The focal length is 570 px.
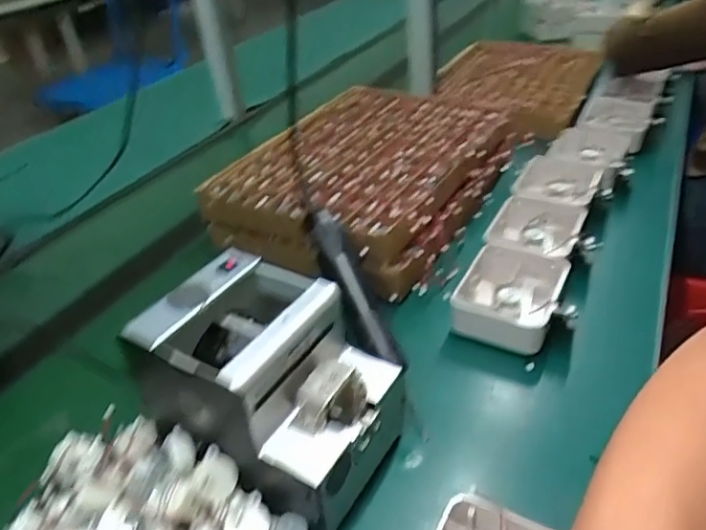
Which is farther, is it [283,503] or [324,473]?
[283,503]

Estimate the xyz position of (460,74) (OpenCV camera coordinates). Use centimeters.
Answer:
(21.0, -37.3, 111.9)

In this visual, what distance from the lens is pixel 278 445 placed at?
0.413m

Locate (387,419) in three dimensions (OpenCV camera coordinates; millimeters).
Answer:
(31, 137, 508)

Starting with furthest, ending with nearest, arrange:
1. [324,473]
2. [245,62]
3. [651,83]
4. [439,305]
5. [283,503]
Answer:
[245,62], [651,83], [439,305], [283,503], [324,473]

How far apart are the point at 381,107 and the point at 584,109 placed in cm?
34.5

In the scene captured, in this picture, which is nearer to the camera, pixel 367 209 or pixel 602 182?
pixel 367 209

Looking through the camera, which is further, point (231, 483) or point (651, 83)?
point (651, 83)

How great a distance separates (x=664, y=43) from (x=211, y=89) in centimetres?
84.1

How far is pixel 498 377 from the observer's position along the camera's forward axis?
1.885 ft

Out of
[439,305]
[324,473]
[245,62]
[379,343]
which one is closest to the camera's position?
[324,473]

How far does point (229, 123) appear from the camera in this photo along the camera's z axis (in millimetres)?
1224

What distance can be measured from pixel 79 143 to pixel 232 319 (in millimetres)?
1103

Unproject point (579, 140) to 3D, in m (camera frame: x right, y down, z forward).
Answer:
(0.347, -0.192, 0.879)

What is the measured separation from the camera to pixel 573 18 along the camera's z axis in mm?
1409

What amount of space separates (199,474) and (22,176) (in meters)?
1.237

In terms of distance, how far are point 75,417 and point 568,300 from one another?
0.722 meters

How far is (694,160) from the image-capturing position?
102.5cm

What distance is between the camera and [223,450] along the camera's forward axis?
0.440 m

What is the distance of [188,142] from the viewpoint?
3.780 feet

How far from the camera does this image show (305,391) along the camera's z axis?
429 mm

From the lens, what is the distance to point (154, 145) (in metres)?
1.075

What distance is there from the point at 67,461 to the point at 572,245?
573 millimetres
